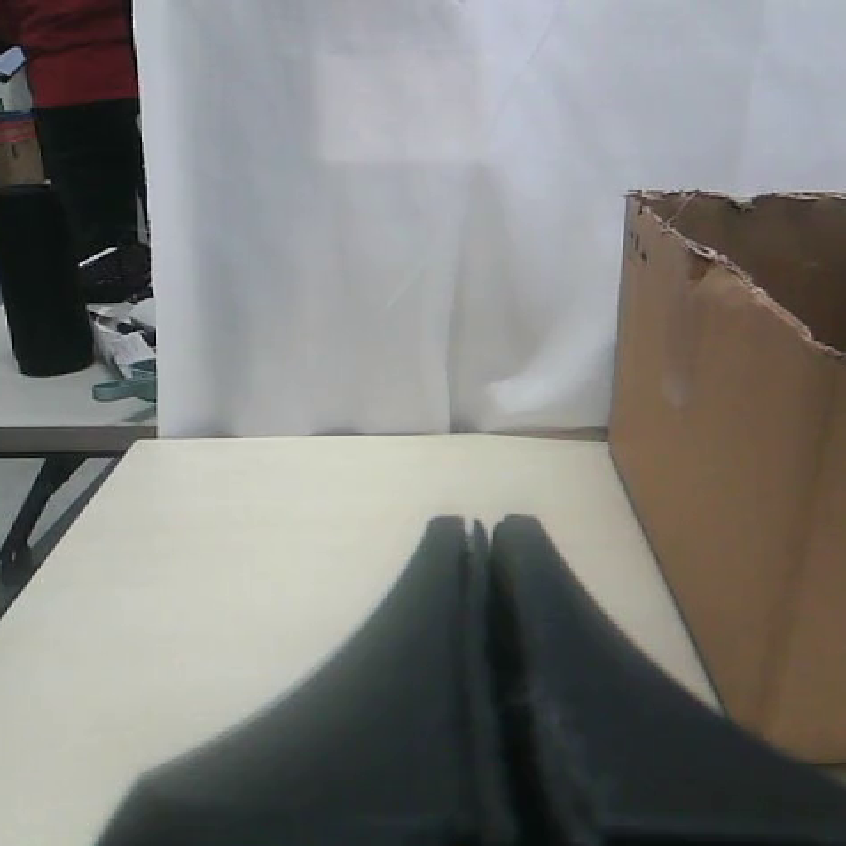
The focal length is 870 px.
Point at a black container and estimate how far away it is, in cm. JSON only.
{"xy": [47, 318], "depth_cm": 86.0}
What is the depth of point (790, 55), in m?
0.603
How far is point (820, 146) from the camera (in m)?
0.629
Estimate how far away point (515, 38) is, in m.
0.595
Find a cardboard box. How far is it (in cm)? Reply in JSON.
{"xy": [839, 435], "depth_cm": 31.3}
